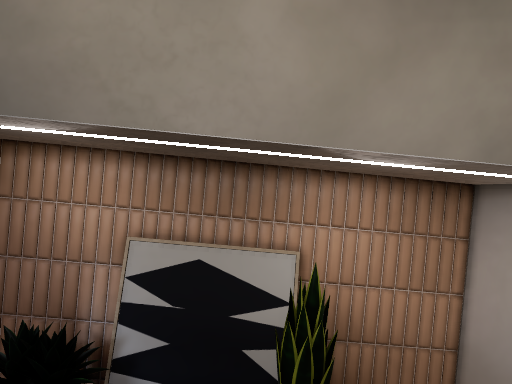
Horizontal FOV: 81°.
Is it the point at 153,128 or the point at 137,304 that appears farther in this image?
the point at 137,304

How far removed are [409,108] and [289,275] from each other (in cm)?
64.0

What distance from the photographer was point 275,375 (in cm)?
95.2

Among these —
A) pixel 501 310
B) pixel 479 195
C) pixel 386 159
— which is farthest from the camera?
pixel 479 195

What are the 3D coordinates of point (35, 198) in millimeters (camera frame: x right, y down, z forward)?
(-753, 22, 1023)

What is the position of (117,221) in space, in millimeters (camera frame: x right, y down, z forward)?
(-475, 101, 1029)

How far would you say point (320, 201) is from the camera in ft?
3.442

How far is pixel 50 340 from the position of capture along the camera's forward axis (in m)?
0.858

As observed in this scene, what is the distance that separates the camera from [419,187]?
3.477 ft

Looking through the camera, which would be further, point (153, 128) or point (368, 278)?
point (368, 278)

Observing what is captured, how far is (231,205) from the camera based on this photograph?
3.419 feet

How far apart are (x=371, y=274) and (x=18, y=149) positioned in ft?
4.232

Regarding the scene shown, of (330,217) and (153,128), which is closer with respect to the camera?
(153,128)

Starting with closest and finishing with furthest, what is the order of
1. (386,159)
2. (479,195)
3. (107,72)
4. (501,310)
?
(107,72) < (386,159) < (501,310) < (479,195)

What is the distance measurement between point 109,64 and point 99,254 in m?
0.707

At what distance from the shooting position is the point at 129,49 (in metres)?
0.554

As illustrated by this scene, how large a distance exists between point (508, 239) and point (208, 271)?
0.933 metres

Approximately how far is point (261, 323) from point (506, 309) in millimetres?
736

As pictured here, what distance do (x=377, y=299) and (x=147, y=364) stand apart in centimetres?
79.5

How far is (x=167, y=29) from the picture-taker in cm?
55.5

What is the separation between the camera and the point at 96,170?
1.024 meters

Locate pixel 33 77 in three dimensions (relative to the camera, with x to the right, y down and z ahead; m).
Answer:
(-0.408, -0.210, 0.550)

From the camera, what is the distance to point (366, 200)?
1051 mm
